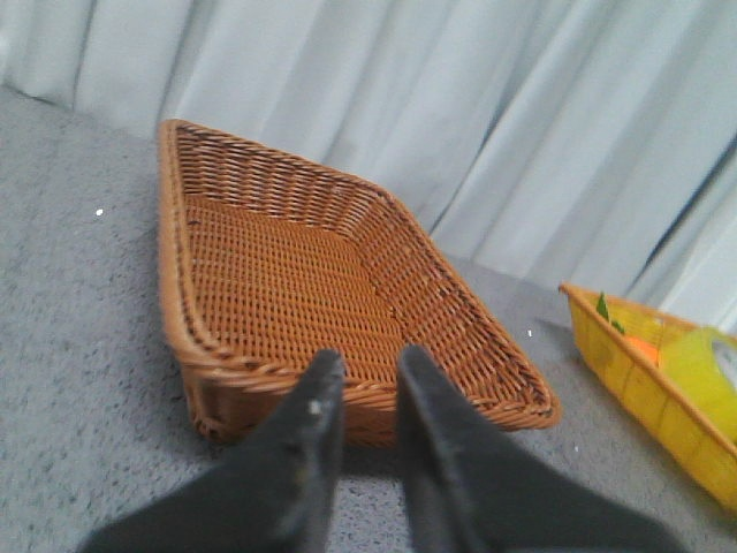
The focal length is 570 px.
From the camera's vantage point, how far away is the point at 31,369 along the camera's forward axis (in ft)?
0.915

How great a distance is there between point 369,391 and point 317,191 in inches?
12.52

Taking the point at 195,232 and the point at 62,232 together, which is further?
the point at 195,232

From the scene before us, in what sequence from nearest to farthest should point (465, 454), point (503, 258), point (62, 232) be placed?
point (465, 454), point (62, 232), point (503, 258)

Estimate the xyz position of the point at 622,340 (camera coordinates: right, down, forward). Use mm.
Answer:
(233, 80, 527)

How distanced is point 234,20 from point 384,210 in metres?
0.235

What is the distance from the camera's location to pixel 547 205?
29.28 inches

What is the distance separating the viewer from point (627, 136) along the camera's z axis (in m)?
0.711

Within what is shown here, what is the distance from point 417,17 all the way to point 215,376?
1.626ft

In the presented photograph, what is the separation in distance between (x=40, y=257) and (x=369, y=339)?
223 millimetres

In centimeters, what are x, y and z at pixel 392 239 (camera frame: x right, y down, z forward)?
(2.2, -1.4, 53.8)

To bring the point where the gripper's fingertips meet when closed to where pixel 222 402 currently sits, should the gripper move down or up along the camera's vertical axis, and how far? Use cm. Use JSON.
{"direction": "down", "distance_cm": 3.5}

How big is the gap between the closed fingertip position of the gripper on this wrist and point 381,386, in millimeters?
164

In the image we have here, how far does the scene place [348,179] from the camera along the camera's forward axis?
0.565 metres

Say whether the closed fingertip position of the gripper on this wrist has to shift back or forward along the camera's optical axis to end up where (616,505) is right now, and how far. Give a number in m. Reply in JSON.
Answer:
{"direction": "back", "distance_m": 0.056}

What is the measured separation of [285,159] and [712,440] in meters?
0.421

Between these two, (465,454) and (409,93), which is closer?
(465,454)

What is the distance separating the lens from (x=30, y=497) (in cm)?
22.5

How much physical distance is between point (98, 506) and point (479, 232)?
1.889 feet

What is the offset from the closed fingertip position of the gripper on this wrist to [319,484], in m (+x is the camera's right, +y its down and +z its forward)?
(-0.006, -0.005, -0.048)

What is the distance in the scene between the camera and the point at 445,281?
1.520 feet

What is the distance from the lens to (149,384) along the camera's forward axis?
304 mm

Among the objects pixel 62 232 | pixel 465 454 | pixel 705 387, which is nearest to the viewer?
pixel 465 454

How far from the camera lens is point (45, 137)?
498 mm

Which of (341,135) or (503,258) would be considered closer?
(341,135)

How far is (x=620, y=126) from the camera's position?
0.702 meters

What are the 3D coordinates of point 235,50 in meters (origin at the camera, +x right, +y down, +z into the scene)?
(-0.134, -0.203, 0.571)
